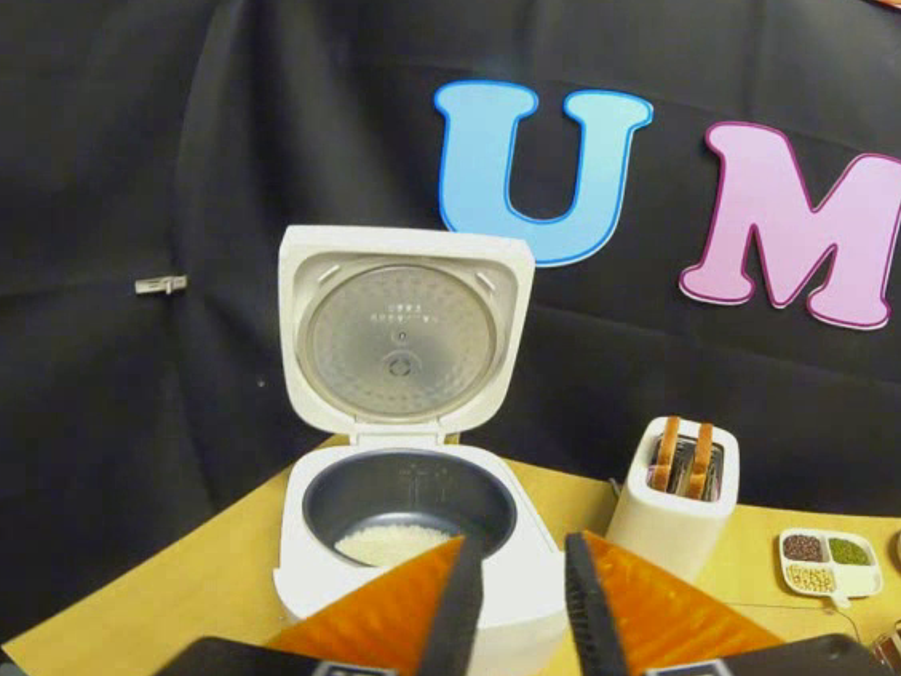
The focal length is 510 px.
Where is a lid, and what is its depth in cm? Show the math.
Location: (401, 299)
Edge pixels: (279, 328), (520, 337)
Span in the image = sqrt((520 - 279)**2 + (337 - 328)**2) = 241 px
Real span ~ 24.4 cm
Distance from the camera = focal length * real span / span in the image = 510 * 24.4 / 241 = 51.6 cm
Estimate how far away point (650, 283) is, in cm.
71.5
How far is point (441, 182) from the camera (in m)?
0.77
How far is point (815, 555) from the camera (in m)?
0.55
